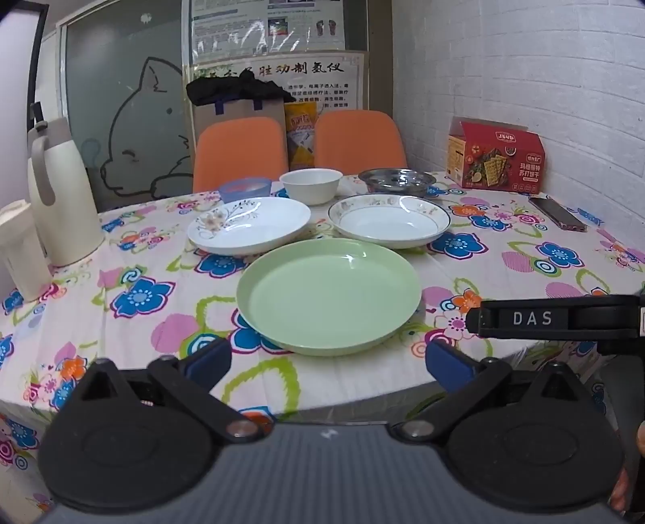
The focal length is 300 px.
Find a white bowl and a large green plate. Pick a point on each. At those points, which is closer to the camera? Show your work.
White bowl: pixel (314, 186), depth ≈ 48.6 cm
Large green plate: pixel (332, 297), depth ≈ 29.9 cm
Compare the depths: 29.9 < 48.6
Answer: large green plate
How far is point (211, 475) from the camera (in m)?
0.04
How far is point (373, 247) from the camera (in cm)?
34.7
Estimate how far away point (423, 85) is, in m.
1.08
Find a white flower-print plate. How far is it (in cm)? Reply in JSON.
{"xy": [249, 226], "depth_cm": 45.6}
